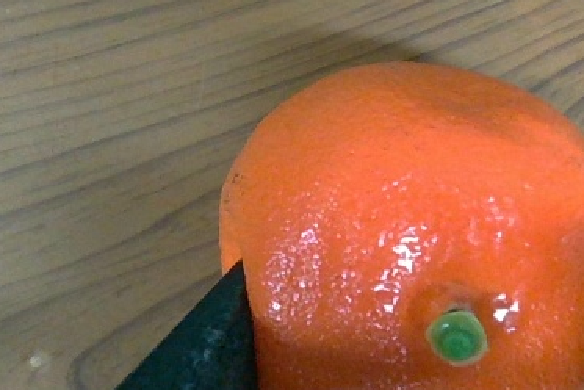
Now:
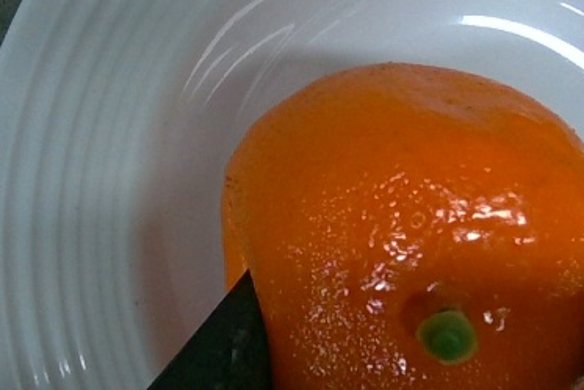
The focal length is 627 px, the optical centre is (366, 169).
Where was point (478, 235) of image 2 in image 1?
moved
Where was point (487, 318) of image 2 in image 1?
moved
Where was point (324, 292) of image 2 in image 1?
moved
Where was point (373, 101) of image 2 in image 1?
moved
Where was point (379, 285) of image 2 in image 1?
moved
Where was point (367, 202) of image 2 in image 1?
moved
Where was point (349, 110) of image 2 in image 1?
moved
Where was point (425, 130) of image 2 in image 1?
moved
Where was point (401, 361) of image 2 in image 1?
moved
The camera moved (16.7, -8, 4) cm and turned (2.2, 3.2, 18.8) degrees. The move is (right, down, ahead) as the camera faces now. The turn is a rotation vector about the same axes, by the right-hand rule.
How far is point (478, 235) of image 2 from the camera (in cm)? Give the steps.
Same point in image 1: it moved, so can't triangulate
Estimated depth: about 8.5 cm
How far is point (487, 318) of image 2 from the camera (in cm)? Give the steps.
Same point in image 1: it moved, so can't triangulate
Estimated depth: about 8.5 cm
